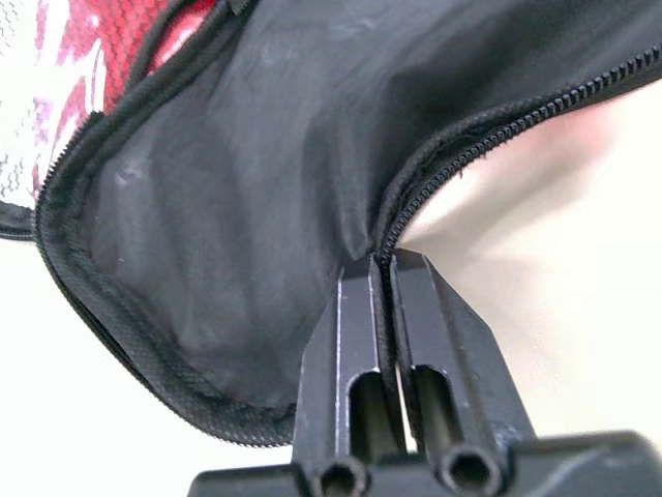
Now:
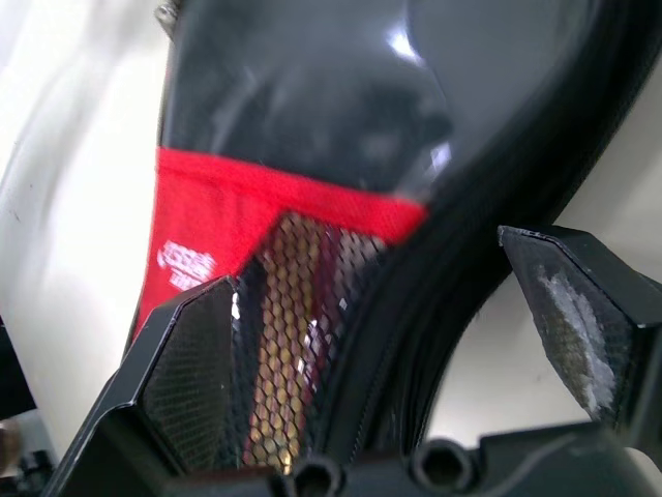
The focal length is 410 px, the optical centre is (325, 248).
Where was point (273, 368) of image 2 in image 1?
out of view
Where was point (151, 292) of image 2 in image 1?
out of view
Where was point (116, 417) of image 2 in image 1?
on the gripper
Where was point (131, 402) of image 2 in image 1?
on the gripper
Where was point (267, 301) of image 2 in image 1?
out of view
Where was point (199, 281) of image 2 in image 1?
out of view
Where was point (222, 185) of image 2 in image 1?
out of view
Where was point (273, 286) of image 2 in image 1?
out of view
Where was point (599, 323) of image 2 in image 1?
on the gripper
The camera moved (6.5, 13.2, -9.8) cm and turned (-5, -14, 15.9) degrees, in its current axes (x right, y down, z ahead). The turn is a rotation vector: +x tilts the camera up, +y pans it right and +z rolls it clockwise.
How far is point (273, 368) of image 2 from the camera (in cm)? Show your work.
In image 1: out of view, so can't triangulate
Depth ≈ 11.0 cm
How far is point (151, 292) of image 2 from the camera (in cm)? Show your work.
In image 1: out of view, so can't triangulate
Depth ≈ 14.2 cm
